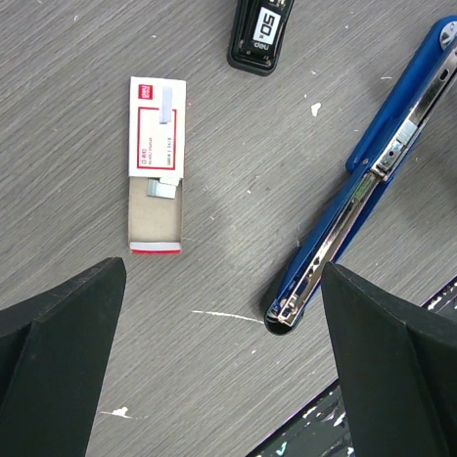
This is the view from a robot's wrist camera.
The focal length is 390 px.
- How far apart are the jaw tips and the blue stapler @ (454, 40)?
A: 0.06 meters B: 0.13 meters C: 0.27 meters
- C
